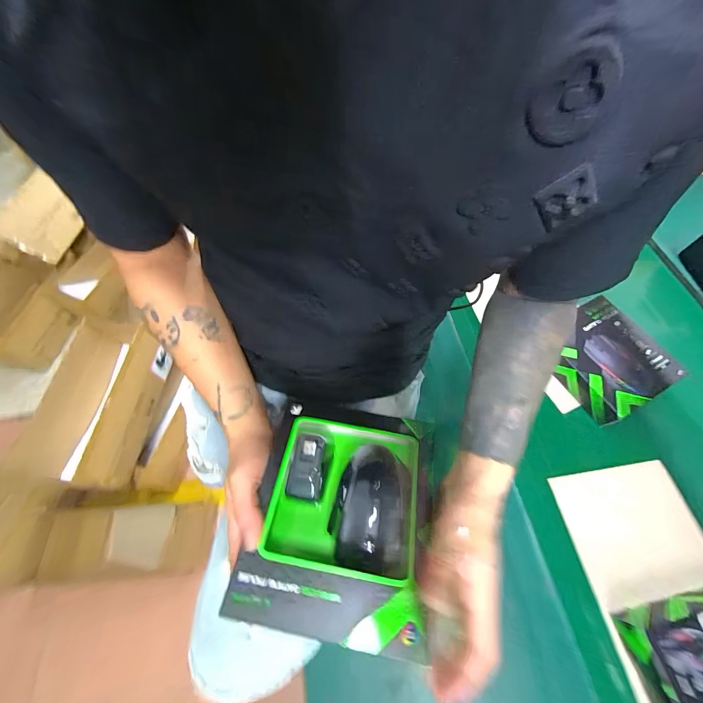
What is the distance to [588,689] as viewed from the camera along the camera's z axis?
38.8 centimetres

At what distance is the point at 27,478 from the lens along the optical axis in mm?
1025

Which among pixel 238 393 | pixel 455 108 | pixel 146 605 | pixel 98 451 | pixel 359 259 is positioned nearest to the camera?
pixel 455 108

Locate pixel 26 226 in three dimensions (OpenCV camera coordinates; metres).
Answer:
(-1.343, -0.519, 1.301)

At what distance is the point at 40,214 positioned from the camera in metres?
1.336

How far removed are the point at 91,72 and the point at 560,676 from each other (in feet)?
2.430

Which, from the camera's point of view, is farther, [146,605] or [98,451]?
[146,605]

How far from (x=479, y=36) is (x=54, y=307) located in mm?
2013

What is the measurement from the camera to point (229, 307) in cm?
35.4

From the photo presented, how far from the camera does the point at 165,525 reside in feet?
4.318

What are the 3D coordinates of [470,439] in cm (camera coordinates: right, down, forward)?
(11.5, 8.4, 29.7)

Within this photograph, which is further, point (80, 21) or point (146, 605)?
point (146, 605)

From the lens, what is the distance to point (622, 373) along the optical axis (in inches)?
20.23

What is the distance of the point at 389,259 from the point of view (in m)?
0.212

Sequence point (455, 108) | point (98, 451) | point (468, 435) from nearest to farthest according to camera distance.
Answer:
point (455, 108) → point (468, 435) → point (98, 451)

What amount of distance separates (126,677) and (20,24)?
163.4 centimetres

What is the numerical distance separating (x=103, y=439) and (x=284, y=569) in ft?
3.025

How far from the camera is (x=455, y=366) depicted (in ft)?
1.952

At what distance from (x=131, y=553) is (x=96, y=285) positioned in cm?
112.1

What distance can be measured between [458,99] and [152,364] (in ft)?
3.957

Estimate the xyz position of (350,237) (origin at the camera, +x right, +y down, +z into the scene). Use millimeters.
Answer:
(0, -75, 206)

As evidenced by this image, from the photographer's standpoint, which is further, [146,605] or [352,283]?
[146,605]

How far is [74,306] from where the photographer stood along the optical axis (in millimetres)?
1333
